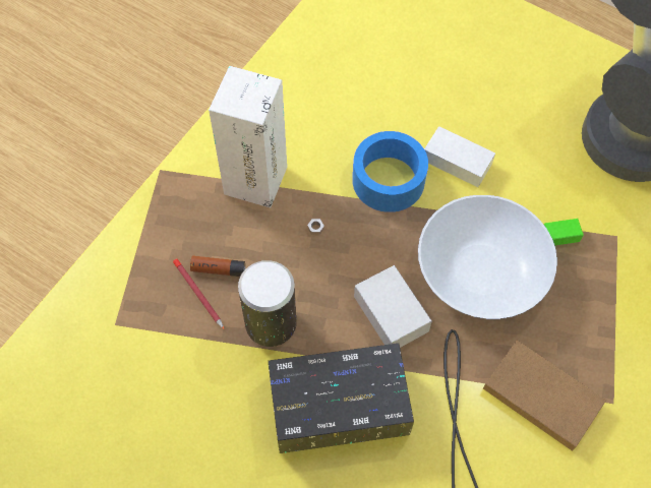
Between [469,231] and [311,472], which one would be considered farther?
[469,231]

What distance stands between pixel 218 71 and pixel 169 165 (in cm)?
128.5

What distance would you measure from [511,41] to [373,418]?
64.9 cm

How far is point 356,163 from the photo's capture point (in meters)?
1.240

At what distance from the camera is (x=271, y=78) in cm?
111.4

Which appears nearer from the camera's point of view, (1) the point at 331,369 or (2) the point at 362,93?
(1) the point at 331,369

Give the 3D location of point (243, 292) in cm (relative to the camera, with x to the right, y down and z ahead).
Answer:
(-9.5, 5.6, 107.1)

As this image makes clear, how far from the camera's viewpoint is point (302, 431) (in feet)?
3.479

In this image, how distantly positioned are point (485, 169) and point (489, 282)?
16.1cm

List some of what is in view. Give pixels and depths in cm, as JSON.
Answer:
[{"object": "battery", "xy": [217, 265], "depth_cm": 119.9}, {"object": "can", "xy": [268, 303], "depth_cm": 106.4}, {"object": "box", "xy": [392, 307], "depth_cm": 115.6}]

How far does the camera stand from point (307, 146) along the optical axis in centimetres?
130.8

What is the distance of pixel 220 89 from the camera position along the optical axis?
110.6 cm

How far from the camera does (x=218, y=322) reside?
1.178m

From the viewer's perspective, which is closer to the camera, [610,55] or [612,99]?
[612,99]

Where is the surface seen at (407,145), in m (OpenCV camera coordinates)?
(0.112, -0.134, 1.259)

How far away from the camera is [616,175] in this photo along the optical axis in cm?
127.9

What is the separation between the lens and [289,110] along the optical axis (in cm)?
133.7

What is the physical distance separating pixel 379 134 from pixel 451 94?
16.0cm
